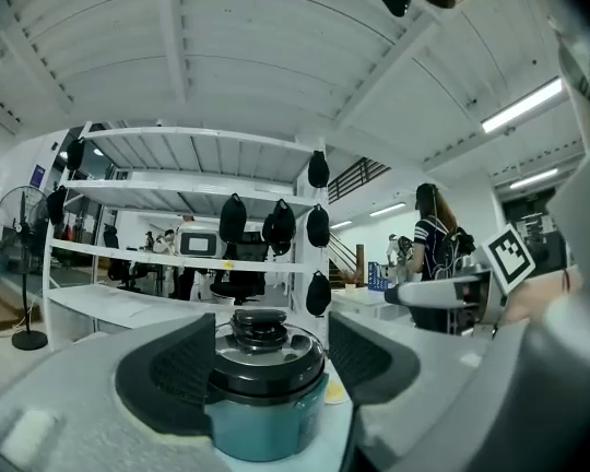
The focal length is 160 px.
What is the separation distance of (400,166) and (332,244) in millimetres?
3386

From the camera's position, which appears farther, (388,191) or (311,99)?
(388,191)

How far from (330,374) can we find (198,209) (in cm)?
139.5

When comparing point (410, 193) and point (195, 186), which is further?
point (410, 193)

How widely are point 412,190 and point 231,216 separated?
15.688ft

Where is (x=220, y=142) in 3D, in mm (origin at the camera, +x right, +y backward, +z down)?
(-523, -1014, -675)

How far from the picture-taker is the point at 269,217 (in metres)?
0.902

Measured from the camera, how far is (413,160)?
2587 mm

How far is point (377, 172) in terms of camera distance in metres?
3.945

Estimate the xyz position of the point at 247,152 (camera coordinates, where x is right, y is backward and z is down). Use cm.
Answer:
(-35.7, -115.8, -64.9)

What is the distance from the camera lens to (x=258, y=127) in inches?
67.68

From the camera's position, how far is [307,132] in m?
1.833

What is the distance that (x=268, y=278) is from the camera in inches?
182.19

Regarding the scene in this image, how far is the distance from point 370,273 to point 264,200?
1.431 m

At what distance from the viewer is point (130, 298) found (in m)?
0.886

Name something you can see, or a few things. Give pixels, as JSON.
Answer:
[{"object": "cooker", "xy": [262, 405]}]

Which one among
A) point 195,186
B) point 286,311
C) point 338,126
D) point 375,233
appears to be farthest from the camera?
point 375,233

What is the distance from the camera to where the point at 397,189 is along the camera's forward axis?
397.6 cm
